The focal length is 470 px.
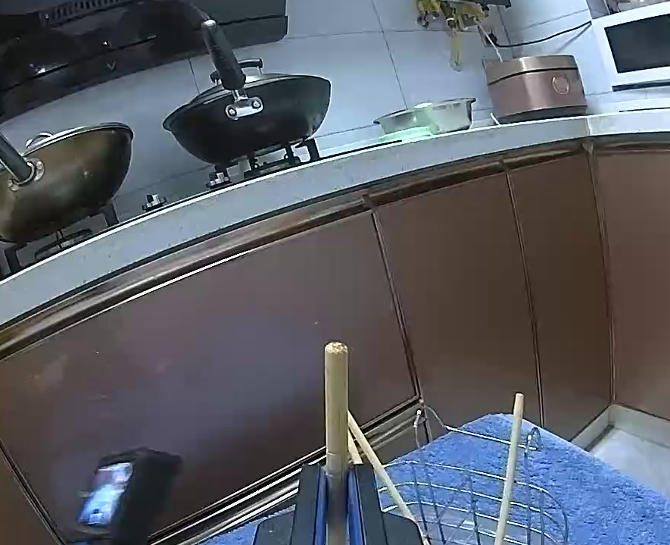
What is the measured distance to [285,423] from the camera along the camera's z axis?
1.991 ft

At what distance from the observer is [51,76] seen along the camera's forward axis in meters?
0.86

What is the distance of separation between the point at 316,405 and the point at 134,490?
1.351ft

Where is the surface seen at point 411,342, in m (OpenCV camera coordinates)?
(0.117, 0.105, 0.699)

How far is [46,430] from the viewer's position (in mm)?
456

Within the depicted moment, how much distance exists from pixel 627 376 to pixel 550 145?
61.1 centimetres

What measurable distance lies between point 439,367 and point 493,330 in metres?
0.14

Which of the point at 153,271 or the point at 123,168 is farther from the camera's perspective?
the point at 123,168

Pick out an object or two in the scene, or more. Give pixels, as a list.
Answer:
- wire utensil basket (474, 533)
- upright wooden chopstick (337, 408)

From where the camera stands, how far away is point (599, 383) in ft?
3.29

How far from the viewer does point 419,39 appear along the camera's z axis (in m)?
1.37

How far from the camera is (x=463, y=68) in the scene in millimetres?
1456

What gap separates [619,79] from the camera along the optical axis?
1.22 m

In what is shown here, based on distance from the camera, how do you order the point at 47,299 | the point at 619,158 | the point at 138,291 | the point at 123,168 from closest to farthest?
the point at 47,299 < the point at 138,291 < the point at 123,168 < the point at 619,158

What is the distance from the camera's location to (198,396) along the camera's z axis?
1.796ft

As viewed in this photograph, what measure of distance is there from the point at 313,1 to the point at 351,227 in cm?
94.6

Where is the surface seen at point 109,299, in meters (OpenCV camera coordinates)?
(-0.258, 0.022, 0.490)

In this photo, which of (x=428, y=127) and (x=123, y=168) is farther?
(x=428, y=127)
